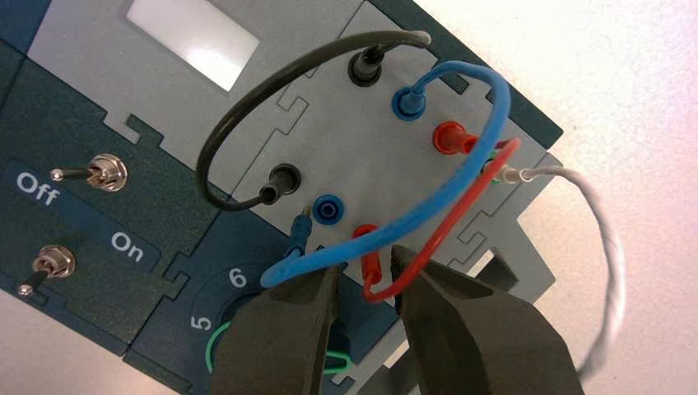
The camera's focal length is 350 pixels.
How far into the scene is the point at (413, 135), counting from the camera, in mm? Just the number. 146
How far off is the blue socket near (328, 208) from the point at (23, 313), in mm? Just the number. 272
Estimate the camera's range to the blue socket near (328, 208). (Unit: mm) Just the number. 154
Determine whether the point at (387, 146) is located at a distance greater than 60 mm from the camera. Yes.
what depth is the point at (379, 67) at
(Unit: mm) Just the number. 136
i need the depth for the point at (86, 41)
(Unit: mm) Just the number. 139
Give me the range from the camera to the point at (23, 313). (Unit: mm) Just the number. 263
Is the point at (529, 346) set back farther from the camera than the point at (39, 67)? No.
